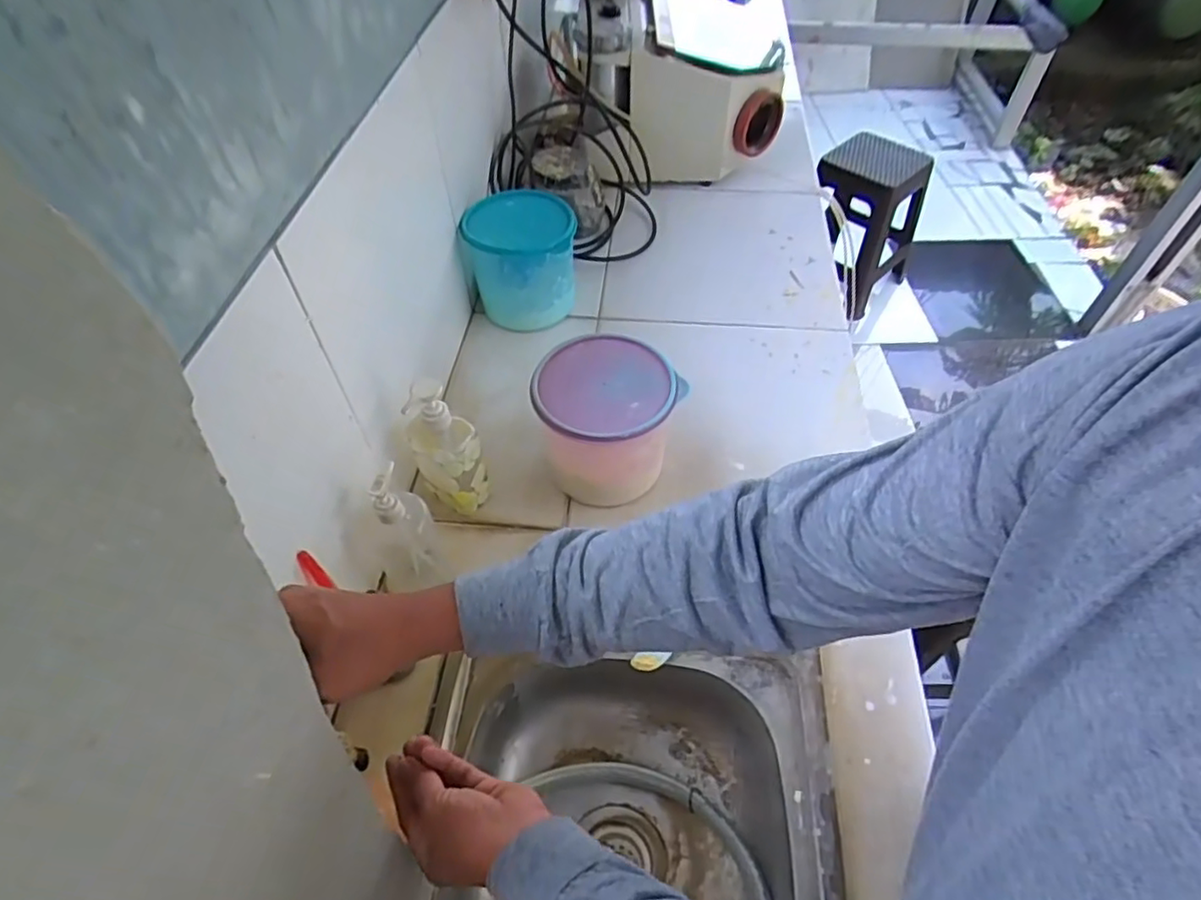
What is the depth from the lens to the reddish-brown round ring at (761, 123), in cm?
121.1
